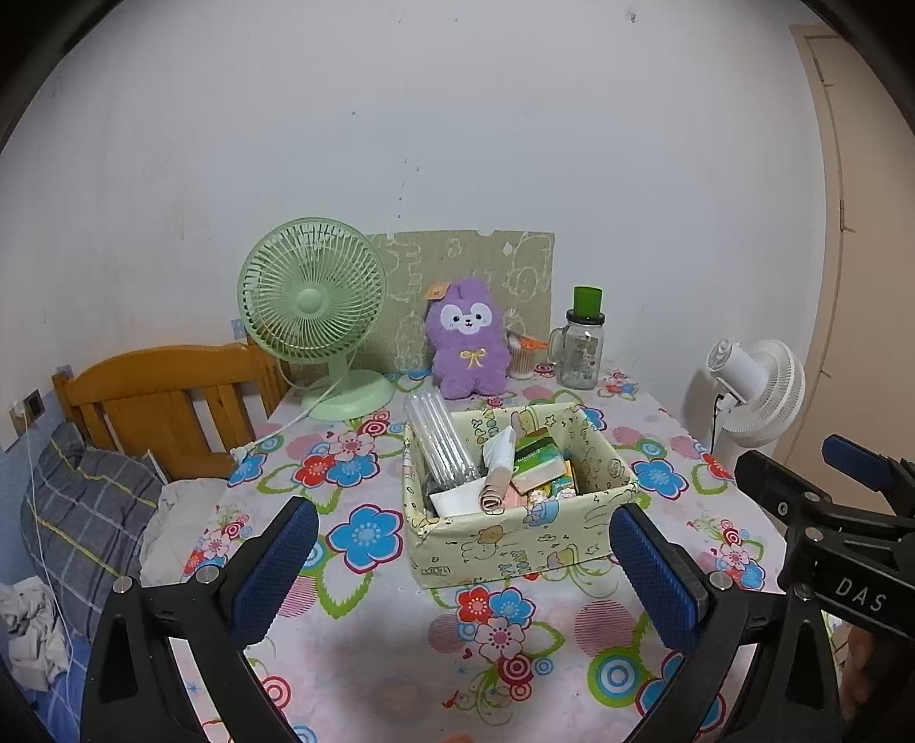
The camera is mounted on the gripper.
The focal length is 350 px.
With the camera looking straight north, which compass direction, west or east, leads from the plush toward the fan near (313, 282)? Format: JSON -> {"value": "west"}
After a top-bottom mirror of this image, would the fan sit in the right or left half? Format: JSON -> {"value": "left"}
